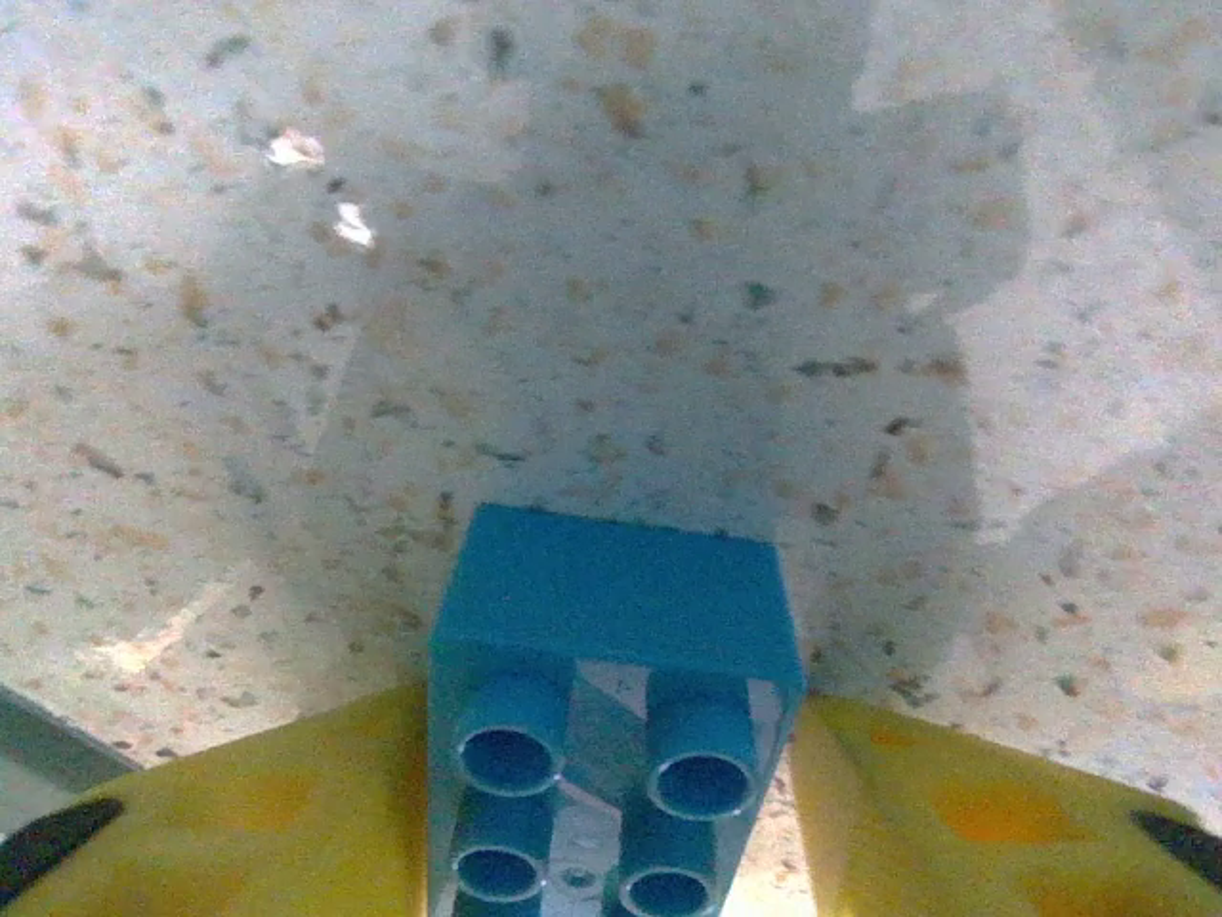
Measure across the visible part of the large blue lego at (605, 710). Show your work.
True span ≈ 3.3 cm
Opposite edges: (430, 710), (795, 710)
Span in pixels = 795 - 430 = 365 px
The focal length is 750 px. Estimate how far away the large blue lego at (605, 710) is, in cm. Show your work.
Depth = focal length · true span / span in pixels = 750 · 3.3 / 365 = 6.8 cm
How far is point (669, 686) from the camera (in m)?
0.064
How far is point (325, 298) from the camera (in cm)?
6.7
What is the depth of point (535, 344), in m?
0.068
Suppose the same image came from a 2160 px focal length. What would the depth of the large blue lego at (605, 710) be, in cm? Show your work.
Depth = focal length · true span / span in pixels = 2160 · 3.3 / 365 = 19.5 cm
